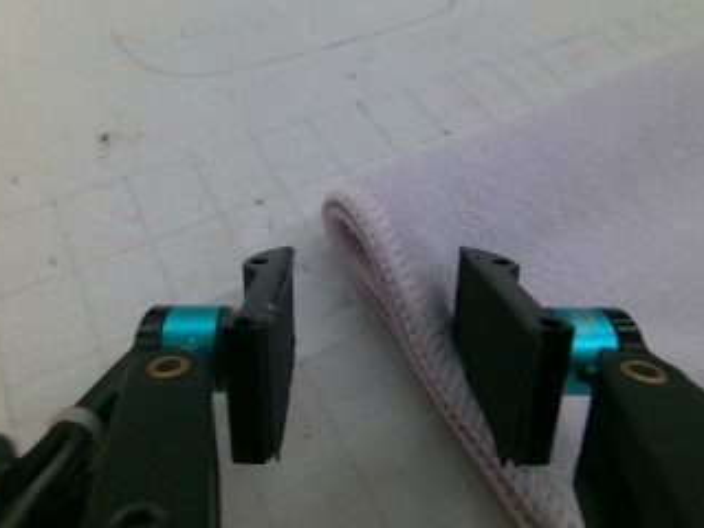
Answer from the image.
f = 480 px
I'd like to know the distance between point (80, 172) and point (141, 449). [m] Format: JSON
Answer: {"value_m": 0.108}
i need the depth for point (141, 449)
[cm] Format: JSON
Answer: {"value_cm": 5.3}
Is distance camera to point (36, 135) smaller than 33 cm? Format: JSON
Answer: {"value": true}
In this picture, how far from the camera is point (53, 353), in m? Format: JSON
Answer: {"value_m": 0.106}
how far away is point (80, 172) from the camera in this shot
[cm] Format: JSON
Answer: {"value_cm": 13.3}
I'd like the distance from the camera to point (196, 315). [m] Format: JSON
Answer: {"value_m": 0.078}
